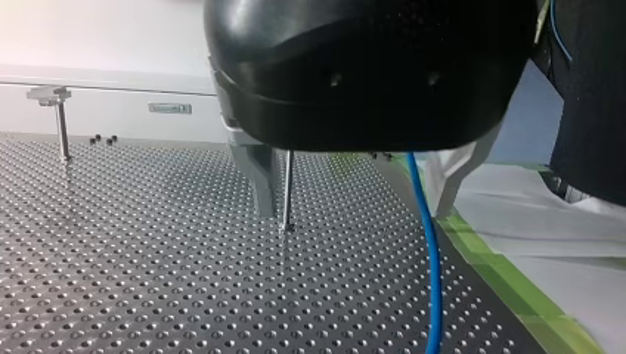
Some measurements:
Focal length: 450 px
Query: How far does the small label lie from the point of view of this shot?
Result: ~1.301 metres
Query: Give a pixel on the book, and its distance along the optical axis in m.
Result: I can't tell, because I don't see any book.
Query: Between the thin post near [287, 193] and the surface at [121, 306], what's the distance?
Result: ~0.215 metres
